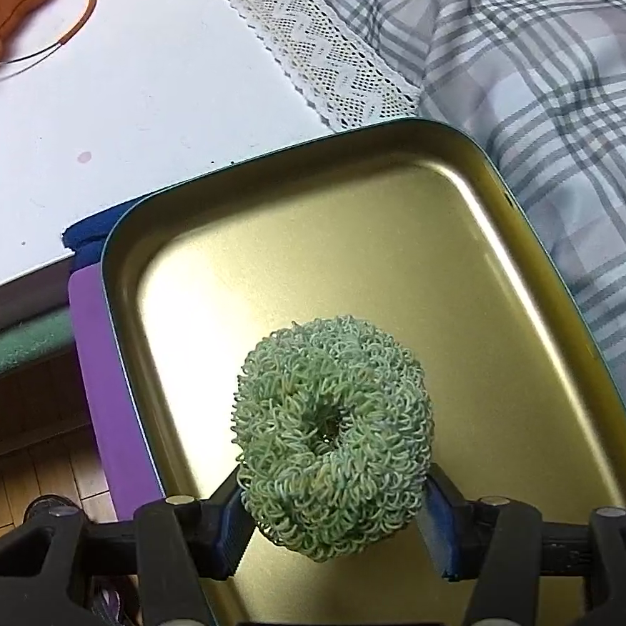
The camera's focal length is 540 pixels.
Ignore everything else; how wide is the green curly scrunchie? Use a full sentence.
The breadth of the green curly scrunchie is about 4 centimeters.

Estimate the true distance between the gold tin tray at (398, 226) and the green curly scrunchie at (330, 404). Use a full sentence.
A straight line from the gold tin tray at (398, 226) to the green curly scrunchie at (330, 404) would be 17 centimeters long.

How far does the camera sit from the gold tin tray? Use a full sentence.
Relative to the camera, the gold tin tray sits at a depth of 27 centimeters.

